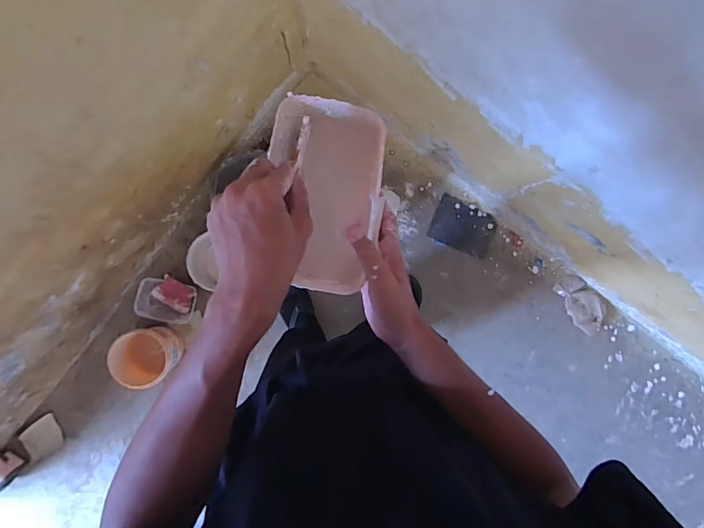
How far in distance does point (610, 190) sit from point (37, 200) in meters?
1.103

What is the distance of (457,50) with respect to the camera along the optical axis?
0.854 metres

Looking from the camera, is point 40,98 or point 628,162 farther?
point 628,162

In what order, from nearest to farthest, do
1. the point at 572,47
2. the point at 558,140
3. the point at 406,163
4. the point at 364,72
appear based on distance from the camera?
the point at 572,47, the point at 558,140, the point at 364,72, the point at 406,163

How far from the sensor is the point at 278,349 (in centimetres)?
89.2

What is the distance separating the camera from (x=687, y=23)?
0.493 m

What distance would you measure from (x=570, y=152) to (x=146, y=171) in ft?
3.120

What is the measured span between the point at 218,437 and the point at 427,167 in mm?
1274

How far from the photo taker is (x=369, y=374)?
0.521 meters

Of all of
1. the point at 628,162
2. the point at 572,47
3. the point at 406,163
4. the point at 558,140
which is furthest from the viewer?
the point at 406,163

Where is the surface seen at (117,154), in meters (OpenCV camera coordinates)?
(-0.461, -0.220, 0.939)

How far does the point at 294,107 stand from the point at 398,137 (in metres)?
1.103

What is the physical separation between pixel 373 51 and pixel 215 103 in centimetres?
41.8

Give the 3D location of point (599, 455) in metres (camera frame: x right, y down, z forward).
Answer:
(0.924, 0.714, 1.559)

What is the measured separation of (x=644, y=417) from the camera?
161.0 cm

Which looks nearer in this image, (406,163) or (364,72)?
(364,72)

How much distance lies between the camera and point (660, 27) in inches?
20.18

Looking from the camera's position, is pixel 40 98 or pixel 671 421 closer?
pixel 40 98

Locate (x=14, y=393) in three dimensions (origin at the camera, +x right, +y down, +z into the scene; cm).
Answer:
(-89.5, 34.6, 130.3)

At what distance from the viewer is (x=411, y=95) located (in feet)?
3.925

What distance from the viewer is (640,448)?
5.270ft

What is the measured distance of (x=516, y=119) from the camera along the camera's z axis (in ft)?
3.009

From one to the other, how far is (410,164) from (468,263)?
1.335ft
